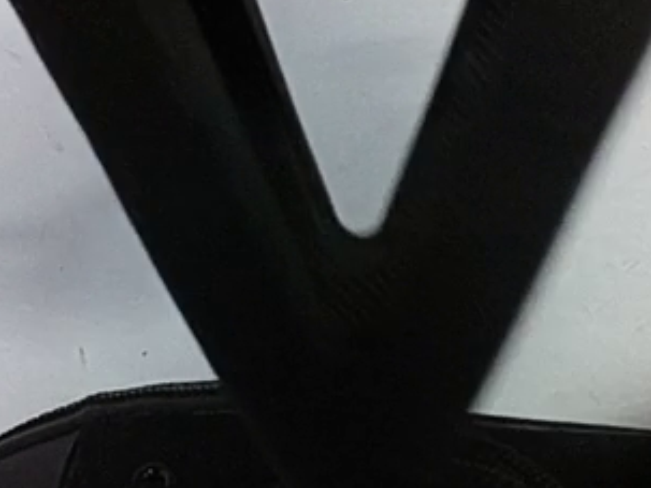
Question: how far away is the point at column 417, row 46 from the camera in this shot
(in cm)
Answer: It's roughly 20.1 centimeters from the lens.

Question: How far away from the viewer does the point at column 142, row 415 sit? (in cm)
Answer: The point at column 142, row 415 sits about 15.0 centimeters away.

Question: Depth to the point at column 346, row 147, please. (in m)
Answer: I'd say 0.197 meters.

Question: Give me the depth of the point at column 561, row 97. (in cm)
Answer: Roughly 5.2 centimeters from the viewpoint.

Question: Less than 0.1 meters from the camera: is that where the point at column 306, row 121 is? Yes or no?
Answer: no

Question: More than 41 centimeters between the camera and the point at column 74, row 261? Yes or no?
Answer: no

